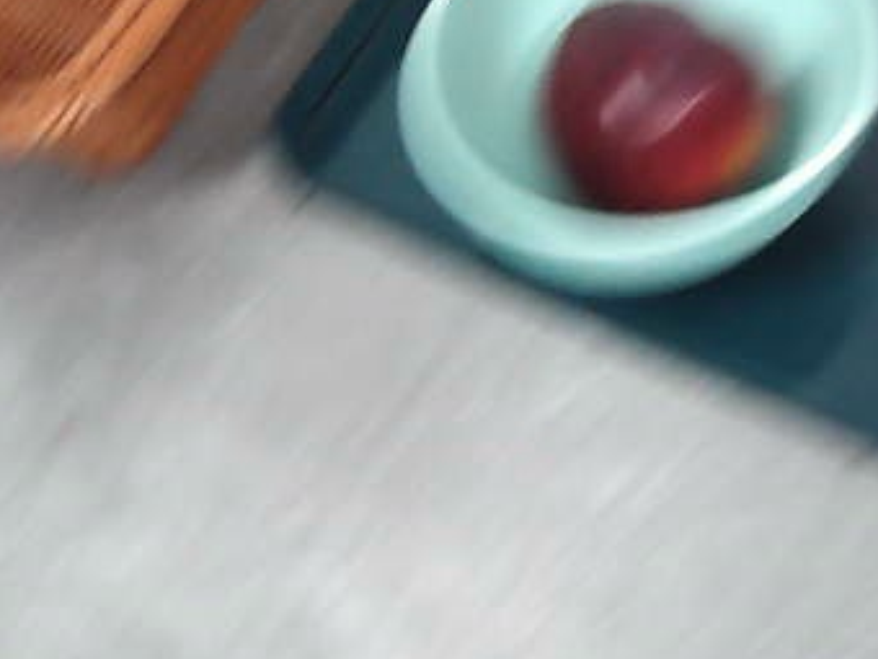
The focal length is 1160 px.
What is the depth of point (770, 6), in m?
0.323
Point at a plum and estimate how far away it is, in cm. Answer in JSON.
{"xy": [652, 104], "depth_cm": 29.3}
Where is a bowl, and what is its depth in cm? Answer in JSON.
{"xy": [481, 104], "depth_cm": 33.3}
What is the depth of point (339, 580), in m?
0.331
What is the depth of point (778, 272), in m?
0.325
